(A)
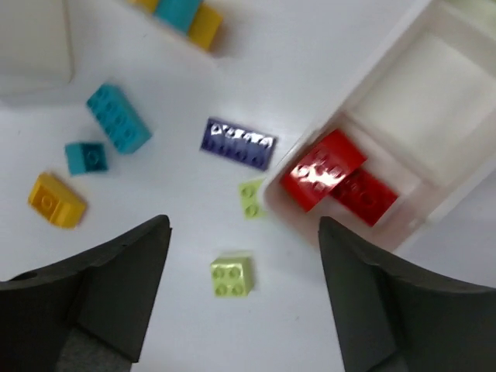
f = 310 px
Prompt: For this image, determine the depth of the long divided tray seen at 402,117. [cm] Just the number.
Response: 23.7

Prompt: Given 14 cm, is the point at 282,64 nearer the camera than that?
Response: no

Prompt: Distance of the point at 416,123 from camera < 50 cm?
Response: yes

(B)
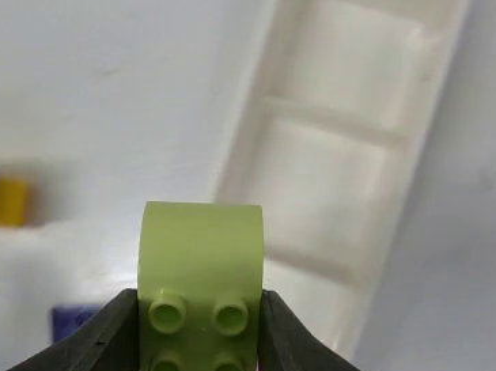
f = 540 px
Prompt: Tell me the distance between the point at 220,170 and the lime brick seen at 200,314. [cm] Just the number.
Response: 15.7

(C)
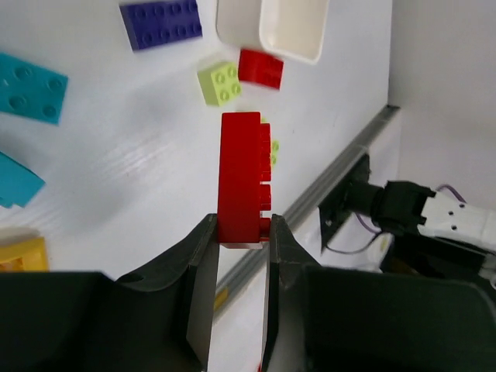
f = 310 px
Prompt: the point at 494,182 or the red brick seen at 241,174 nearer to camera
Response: red brick seen at 241,174

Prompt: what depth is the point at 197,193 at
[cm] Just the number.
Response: 31.4

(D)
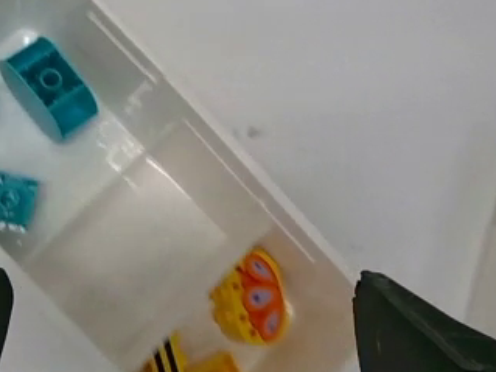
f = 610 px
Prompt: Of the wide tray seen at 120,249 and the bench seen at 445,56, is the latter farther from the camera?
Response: yes

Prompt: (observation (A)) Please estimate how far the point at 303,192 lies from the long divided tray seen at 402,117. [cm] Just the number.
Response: 10.1

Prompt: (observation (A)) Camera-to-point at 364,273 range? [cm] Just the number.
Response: 8.5

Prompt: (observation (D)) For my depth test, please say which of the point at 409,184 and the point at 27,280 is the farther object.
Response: point at 409,184

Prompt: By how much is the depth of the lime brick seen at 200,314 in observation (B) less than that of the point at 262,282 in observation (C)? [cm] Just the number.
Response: 31.1

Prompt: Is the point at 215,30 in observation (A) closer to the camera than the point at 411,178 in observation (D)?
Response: yes

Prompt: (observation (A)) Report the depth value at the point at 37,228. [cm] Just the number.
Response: 35.1

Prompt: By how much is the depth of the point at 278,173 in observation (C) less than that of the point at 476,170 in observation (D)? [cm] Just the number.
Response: 12.9

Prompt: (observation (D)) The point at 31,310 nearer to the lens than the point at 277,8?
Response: yes

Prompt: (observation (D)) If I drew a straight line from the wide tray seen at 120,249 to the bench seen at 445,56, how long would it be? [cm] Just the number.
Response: 33.6

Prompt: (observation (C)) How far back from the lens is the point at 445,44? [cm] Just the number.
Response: 58.8

